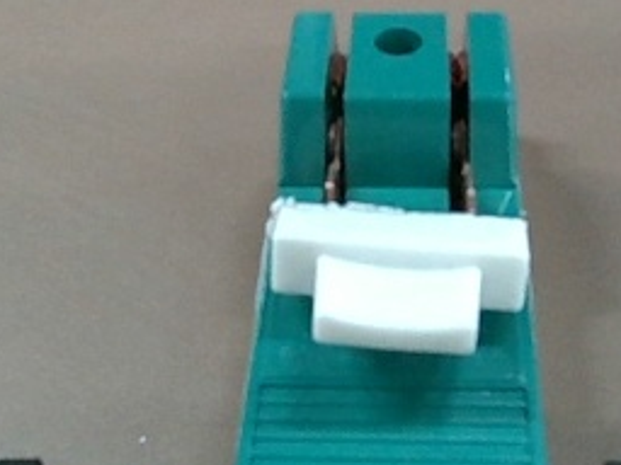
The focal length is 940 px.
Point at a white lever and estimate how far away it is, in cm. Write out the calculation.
Position in the image: (396, 274)
Edge pixels: (313, 299), (479, 313)
Span in the image = sqrt((479 - 313)^2 + (313 - 299)^2) = 167 px
True span: about 2.4 cm
Depth = focal length * true span / span in the image = 940 * 2.4 / 167 = 13.5 cm
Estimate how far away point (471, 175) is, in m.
0.165
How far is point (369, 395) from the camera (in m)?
0.137
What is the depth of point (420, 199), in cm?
16.4
